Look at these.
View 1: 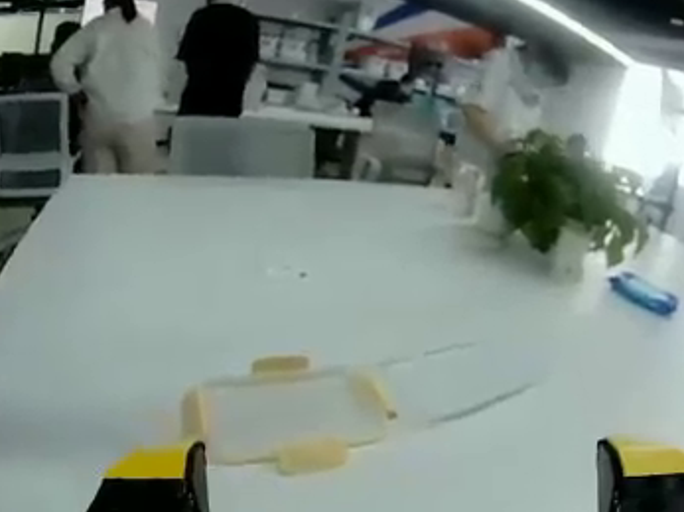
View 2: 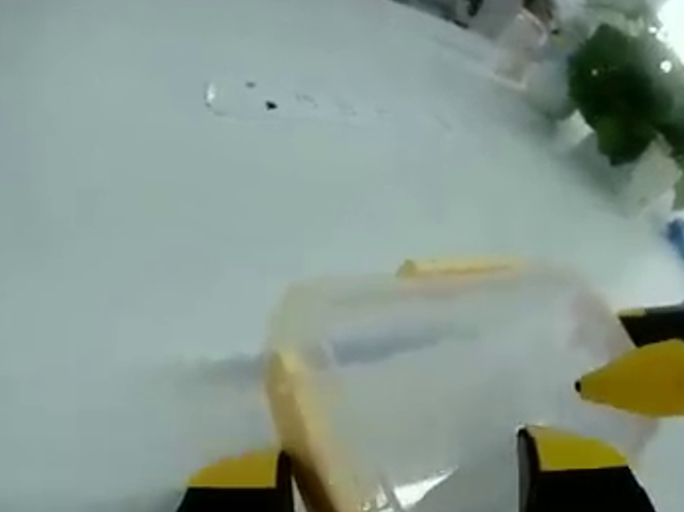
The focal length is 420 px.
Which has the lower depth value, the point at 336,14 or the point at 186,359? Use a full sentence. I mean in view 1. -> Weighing the point at 336,14 against the point at 186,359 for camera distance, the nearer is the point at 186,359.
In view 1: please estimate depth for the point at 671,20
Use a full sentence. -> The distance between the lens and the point at 671,20 is 285 cm.
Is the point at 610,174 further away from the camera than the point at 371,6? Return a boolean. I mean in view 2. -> False
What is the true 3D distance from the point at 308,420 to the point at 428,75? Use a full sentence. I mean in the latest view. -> In the real scene, the point at 308,420 and the point at 428,75 are separated by 55 cm, point to point.
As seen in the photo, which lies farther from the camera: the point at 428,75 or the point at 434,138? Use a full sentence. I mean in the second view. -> Between the point at 428,75 and the point at 434,138, the greater distance from the camera belongs to the point at 428,75.
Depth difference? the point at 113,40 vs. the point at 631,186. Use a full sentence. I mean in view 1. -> The point at 113,40 is more remote from the camera than the point at 631,186 by 88 cm.
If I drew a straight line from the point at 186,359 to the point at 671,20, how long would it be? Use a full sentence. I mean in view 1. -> Going straight from the point at 186,359 to the point at 671,20 covers 505 cm.
